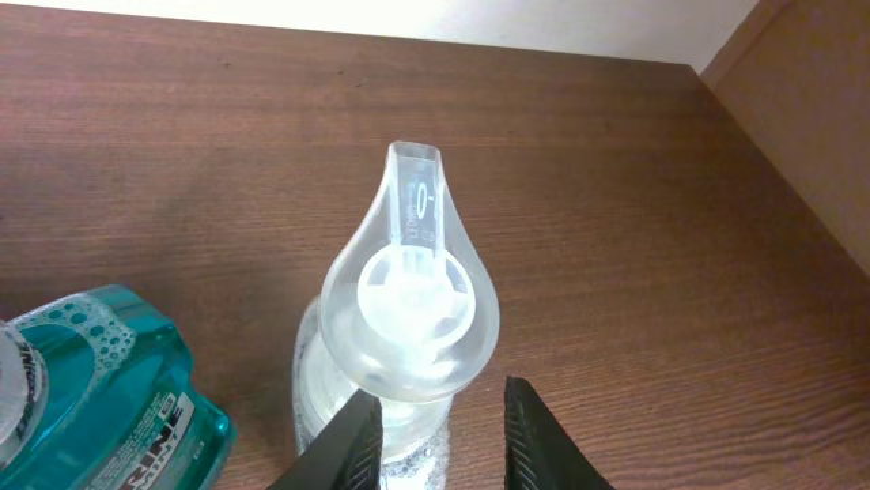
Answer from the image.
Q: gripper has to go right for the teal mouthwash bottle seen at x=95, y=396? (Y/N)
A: N
